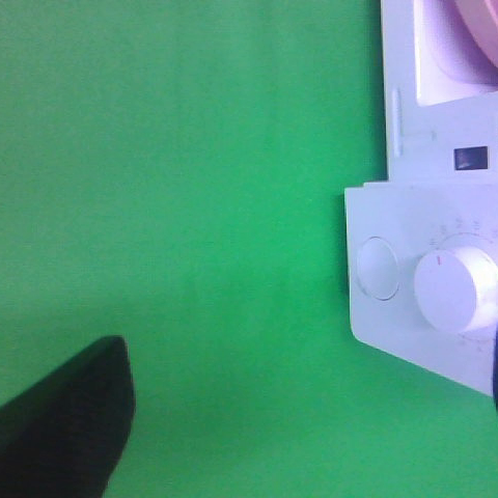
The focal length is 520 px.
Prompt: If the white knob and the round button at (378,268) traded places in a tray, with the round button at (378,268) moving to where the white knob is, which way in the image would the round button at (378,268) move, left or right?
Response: right

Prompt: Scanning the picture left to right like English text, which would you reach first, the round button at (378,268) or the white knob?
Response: the round button

